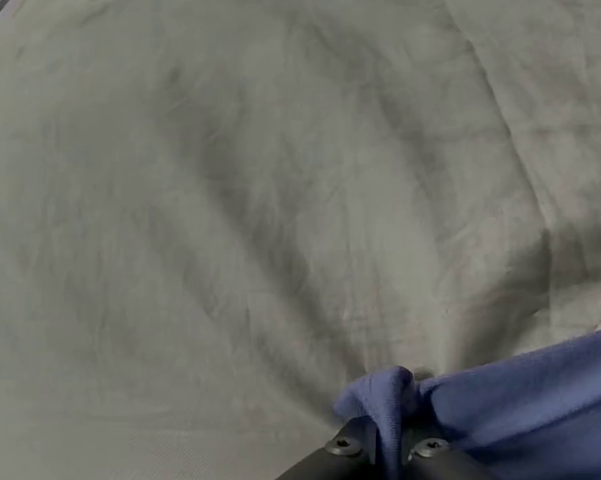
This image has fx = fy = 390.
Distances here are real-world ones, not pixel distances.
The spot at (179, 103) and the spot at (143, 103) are 24 millimeters apart.
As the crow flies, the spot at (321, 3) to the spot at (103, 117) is 118 millimeters.
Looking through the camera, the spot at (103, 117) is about 176 millimeters away.
